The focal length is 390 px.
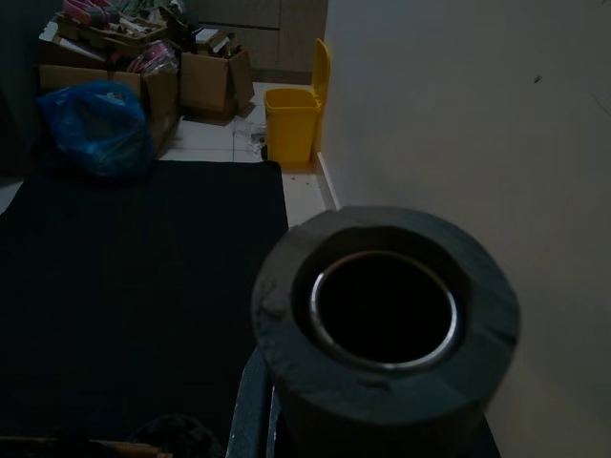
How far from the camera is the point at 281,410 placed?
8.0 cm

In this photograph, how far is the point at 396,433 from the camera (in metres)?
0.071

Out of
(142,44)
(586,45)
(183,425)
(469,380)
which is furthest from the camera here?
(142,44)

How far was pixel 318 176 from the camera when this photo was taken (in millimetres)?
1538

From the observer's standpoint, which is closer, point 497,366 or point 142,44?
point 497,366

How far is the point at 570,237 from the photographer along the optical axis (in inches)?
15.99

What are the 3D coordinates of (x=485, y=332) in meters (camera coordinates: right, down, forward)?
(0.035, 0.020, 0.076)

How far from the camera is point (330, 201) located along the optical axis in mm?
1348

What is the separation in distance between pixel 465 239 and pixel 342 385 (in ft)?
0.124

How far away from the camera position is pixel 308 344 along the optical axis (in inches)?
3.03

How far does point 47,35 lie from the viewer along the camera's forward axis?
52.53 inches

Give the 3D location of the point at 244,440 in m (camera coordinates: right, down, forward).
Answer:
(-0.013, 0.044, 0.080)

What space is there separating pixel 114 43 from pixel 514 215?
145.9 centimetres

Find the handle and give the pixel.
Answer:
[388, 316]

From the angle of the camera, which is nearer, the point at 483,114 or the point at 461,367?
the point at 461,367

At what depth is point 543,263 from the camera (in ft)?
1.446

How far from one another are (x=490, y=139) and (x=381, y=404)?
1.788 feet

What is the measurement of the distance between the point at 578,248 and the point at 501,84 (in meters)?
0.239
